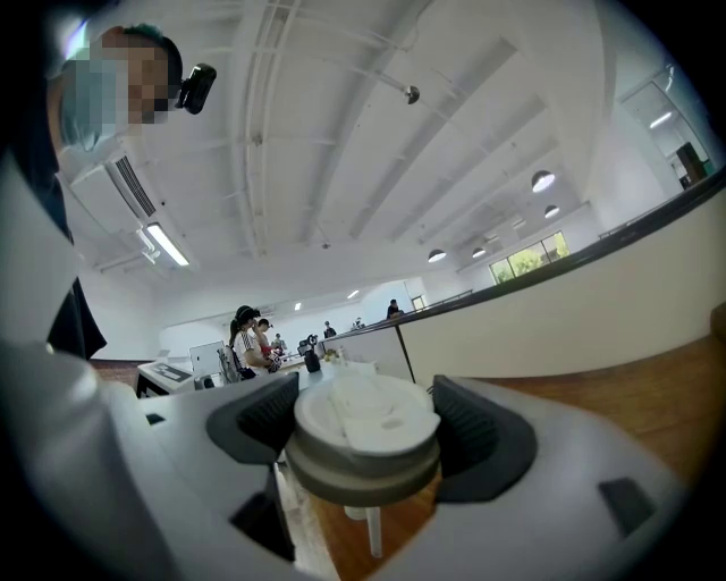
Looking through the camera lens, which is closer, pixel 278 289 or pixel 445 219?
pixel 278 289

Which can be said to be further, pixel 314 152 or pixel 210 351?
pixel 210 351

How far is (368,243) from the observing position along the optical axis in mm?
5047

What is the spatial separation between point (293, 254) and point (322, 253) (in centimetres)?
76.8

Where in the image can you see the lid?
[363,418]

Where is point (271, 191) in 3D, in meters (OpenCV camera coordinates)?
(-1.613, -1.727, 2.468)

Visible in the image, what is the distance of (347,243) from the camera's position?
478.4 centimetres

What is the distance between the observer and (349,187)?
10.394ft

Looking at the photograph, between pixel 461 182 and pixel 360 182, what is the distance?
2486mm

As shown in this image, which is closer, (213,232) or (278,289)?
(213,232)

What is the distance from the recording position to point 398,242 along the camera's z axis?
5506 millimetres

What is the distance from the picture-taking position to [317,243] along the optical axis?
442.1 centimetres

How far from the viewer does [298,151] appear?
2.027 m

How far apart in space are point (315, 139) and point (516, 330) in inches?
119.21

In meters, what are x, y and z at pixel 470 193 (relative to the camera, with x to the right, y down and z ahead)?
(2.809, -2.668, 3.843)

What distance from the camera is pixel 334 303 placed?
513.1 cm

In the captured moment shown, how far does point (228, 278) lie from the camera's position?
3.327 meters

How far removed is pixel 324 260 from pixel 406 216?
262.4 centimetres
